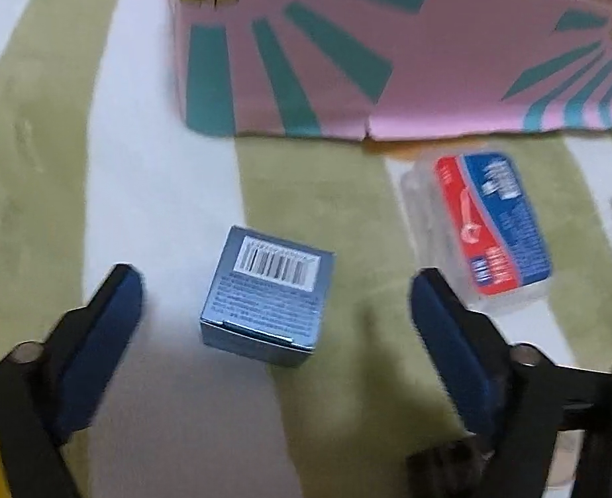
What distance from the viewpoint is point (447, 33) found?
13.7 centimetres

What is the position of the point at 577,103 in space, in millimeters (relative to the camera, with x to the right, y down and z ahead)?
(179, -83, 211)

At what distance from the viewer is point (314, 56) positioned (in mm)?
141

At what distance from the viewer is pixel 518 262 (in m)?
0.157

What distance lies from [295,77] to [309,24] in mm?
27

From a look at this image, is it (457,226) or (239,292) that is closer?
(239,292)

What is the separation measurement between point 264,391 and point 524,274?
0.112 meters

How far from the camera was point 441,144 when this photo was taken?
201mm

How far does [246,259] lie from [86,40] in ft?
0.534

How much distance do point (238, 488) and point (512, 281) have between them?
12.8cm

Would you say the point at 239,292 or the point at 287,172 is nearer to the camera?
the point at 239,292

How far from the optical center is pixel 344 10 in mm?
121

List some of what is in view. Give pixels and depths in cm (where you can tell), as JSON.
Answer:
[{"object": "red-and-blue clear case", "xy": [483, 223]}, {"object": "open box", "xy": [383, 50], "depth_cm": 14.2}, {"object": "small blue barcode box", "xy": [264, 303], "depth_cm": 12.7}]

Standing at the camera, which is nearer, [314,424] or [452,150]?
[314,424]

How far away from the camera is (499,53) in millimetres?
153

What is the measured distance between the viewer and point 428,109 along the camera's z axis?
0.184 meters

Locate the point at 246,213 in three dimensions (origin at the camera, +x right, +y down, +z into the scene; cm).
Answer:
(-2.5, -1.5, 16.9)

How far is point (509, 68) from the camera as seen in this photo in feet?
0.542
